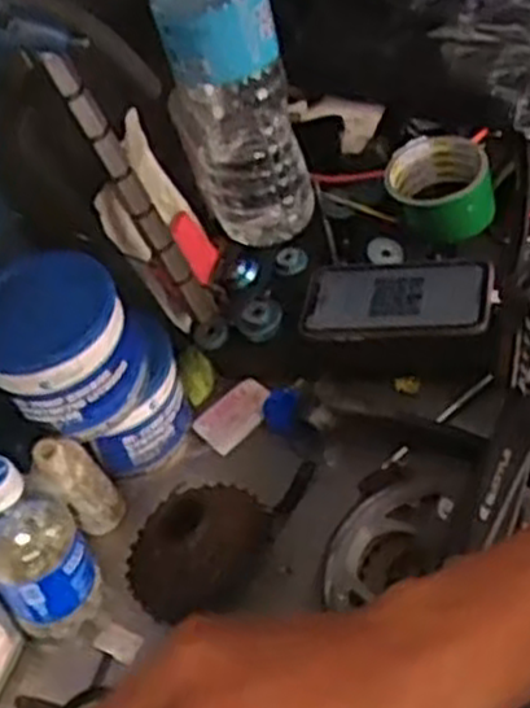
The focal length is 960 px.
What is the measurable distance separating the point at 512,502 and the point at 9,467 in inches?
12.85

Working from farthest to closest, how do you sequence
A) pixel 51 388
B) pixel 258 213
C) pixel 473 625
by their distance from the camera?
1. pixel 258 213
2. pixel 51 388
3. pixel 473 625

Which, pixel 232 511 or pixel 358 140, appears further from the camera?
pixel 358 140

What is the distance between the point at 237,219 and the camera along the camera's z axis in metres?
0.841

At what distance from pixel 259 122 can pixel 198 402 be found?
243 millimetres

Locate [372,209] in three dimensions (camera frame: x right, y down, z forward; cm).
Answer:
(9.5, -12.8, 84.2)

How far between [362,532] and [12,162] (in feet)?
1.137

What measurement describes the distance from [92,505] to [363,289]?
10.67 inches

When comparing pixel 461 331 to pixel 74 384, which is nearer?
pixel 74 384

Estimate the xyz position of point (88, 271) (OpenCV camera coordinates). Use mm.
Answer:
(-120, -57, 663)

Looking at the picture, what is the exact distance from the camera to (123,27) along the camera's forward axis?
2.506ft

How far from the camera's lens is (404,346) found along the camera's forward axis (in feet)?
2.476

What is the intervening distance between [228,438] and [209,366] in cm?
6.5

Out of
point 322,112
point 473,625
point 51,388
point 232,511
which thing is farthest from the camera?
point 322,112

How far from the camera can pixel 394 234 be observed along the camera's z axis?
0.816m

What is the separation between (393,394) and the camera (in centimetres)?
78.7

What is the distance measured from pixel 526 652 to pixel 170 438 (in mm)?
483

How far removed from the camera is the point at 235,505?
0.723 meters

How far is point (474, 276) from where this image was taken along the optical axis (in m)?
0.761

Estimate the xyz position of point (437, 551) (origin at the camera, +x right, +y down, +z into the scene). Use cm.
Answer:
(11.5, 13.1, 64.8)

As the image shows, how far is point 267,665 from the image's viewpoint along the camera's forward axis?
0.293 m

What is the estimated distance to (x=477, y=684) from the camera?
0.323 m

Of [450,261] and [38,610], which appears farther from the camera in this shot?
[450,261]
